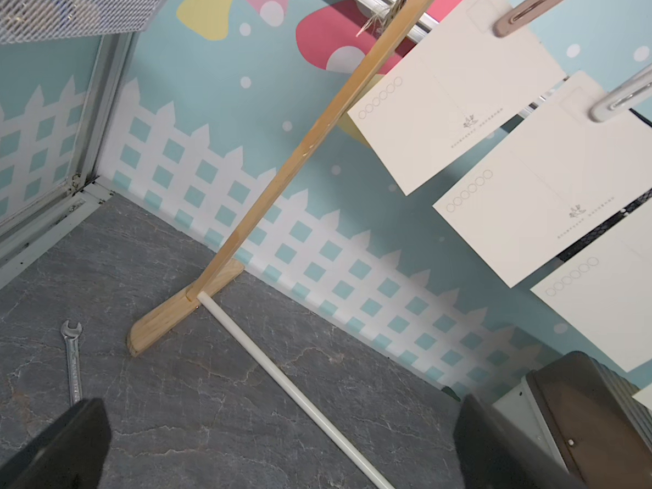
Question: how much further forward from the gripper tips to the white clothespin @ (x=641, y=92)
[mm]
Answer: approximately 190 mm

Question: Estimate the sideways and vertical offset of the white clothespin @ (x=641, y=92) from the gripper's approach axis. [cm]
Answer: 24.3 cm to the right; 4.4 cm up

